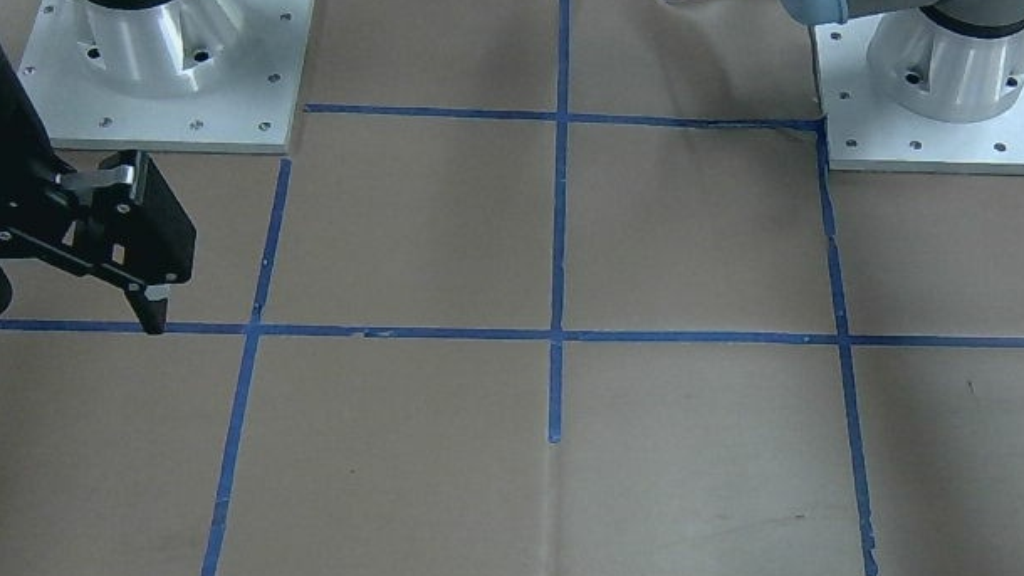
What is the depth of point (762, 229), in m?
1.03
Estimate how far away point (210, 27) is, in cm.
104.8
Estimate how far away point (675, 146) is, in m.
1.09
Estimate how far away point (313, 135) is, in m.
1.06
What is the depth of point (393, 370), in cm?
94.6
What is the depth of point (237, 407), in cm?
92.5
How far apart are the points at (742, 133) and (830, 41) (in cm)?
14.6
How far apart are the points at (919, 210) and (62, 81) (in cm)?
79.1
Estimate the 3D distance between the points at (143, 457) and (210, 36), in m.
0.40
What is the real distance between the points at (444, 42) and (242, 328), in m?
0.37
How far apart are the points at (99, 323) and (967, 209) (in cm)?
75.1
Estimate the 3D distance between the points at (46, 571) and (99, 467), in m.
0.09
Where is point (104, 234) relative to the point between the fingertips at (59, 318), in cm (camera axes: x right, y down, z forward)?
4.5, -3.2, -5.1
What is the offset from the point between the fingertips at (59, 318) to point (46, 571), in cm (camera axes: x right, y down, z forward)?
-15.4, 15.5, 28.7
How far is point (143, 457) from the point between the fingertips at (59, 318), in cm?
36.5
